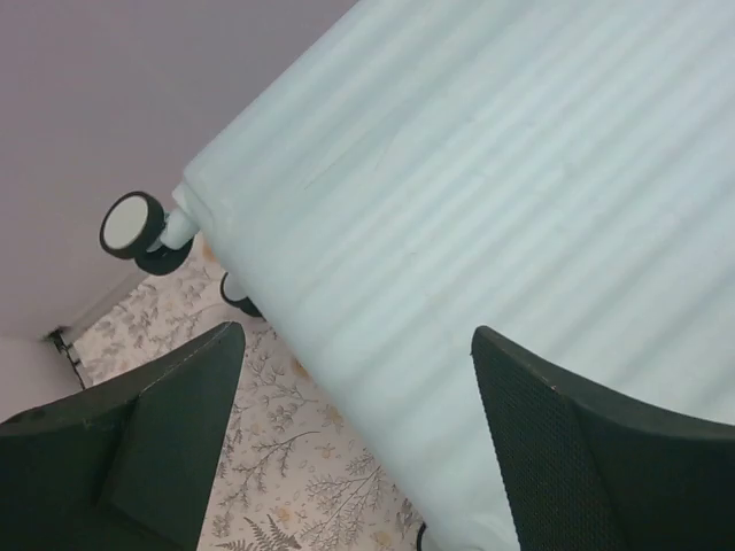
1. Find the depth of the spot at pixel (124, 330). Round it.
Looks like 23 in.
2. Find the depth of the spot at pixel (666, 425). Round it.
Looks like 3 in.
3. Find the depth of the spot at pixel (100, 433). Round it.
Looks like 3 in.
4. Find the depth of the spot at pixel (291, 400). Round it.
Looks like 20 in.
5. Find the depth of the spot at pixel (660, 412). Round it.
Looks like 3 in.
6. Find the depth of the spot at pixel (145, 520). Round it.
Looks like 3 in.
